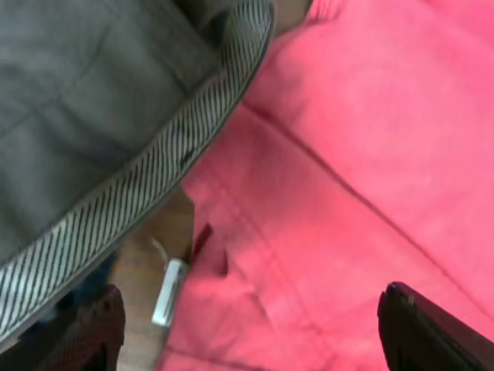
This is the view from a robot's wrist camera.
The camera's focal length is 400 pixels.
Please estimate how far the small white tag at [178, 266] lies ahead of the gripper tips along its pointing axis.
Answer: In the gripper's forward direction, the gap from the tips to the small white tag at [178, 266] measures 9.4 centimetres.
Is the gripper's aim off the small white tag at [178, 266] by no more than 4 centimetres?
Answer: no
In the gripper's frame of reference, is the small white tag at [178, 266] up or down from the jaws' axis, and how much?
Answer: The up/down offset of the small white tag at [178, 266] from the tool axis, in the gripper's frame, is 6.9 centimetres down.
